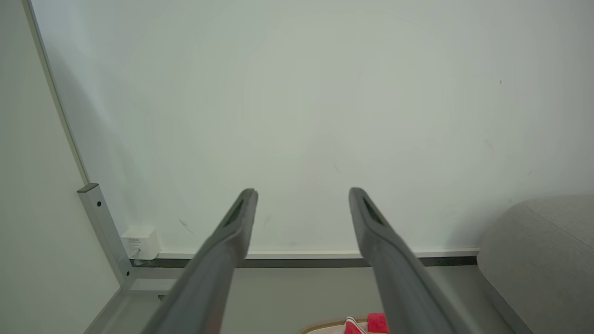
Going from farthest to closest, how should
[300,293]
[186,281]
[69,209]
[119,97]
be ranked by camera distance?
[300,293] > [119,97] > [69,209] > [186,281]

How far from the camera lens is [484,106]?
0.571 metres

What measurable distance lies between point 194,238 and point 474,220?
0.918 m

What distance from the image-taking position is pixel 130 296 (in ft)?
2.204

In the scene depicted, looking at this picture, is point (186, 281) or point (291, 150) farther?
point (291, 150)

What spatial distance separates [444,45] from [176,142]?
0.717 m

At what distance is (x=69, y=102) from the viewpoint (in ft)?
1.857

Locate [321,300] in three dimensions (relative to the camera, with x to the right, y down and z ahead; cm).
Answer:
(7.3, 36.8, 66.9)

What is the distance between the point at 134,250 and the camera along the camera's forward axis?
700 mm

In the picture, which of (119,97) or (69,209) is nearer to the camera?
(69,209)

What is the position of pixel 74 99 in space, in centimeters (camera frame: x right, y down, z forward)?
(-58.8, -20.6, 56.5)

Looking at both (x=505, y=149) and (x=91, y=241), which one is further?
(x=505, y=149)

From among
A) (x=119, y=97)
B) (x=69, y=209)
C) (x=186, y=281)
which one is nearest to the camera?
(x=186, y=281)

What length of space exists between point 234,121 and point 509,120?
2.414 feet

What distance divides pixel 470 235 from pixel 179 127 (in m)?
0.967

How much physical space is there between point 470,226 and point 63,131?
1.129m

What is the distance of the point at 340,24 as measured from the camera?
0.501 m

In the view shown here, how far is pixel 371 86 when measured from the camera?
0.554 metres

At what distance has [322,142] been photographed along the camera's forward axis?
611 millimetres

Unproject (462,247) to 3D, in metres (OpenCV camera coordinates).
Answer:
(0.569, 0.242, 0.761)

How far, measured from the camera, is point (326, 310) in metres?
0.641

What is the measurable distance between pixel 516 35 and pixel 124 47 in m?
0.936

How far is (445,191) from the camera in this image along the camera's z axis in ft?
2.203
